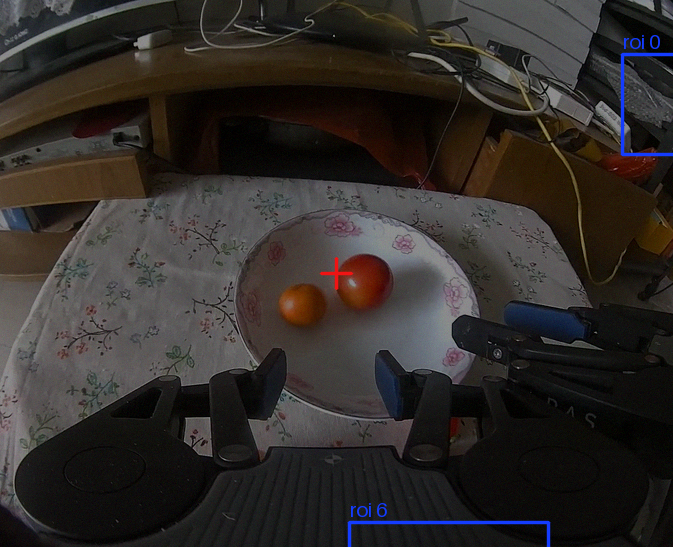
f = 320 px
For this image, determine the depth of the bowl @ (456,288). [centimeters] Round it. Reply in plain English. The bowl @ (456,288) sits about 26 cm away.
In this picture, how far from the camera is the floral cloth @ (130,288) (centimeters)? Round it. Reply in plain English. It's roughly 24 cm from the lens.
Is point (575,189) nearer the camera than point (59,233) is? yes
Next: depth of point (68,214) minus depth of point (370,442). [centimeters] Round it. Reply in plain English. Looks like 26 cm.
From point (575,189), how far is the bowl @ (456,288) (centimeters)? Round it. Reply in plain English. Around 29 cm.
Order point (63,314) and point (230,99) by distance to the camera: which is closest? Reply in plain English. Point (63,314) is closer to the camera.
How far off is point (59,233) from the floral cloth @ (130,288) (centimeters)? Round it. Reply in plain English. Roughly 40 cm.
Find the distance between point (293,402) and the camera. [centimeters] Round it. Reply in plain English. About 21 cm.
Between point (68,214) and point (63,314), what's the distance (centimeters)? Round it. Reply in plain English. Close to 41 cm.
